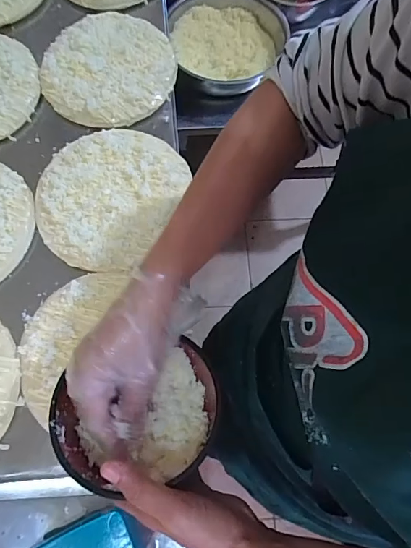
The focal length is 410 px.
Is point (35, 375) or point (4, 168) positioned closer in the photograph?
point (35, 375)

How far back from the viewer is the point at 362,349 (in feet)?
0.800

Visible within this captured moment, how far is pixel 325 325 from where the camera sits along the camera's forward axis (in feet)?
0.892

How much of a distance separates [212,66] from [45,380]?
74.3cm

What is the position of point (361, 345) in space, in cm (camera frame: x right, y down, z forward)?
(9.1, 4.2, 24.6)

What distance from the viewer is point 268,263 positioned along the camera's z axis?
1.340 meters

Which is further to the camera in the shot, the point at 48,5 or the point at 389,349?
the point at 48,5

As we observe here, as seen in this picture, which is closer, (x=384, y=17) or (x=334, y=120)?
(x=384, y=17)

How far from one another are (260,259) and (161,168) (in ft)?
2.750

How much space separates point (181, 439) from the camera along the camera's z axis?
361mm

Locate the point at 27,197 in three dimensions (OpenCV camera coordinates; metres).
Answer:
(-0.237, -0.101, 0.524)

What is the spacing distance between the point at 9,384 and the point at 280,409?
0.294 metres

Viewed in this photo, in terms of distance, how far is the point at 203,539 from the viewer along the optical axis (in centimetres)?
27.3

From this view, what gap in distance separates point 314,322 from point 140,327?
12.3 centimetres

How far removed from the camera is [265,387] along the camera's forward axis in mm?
382

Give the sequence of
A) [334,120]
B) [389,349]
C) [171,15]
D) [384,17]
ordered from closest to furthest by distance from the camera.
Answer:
[389,349] → [384,17] → [334,120] → [171,15]

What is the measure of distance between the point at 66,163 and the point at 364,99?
0.390 m

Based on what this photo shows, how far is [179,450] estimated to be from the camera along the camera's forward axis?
353mm

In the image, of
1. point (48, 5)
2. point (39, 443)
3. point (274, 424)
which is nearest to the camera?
point (274, 424)

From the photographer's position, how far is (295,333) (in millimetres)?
290

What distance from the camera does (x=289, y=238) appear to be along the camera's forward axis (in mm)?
1407

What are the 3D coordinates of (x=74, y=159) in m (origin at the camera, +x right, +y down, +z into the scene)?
(-0.178, -0.155, 0.542)

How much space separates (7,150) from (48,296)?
233 millimetres
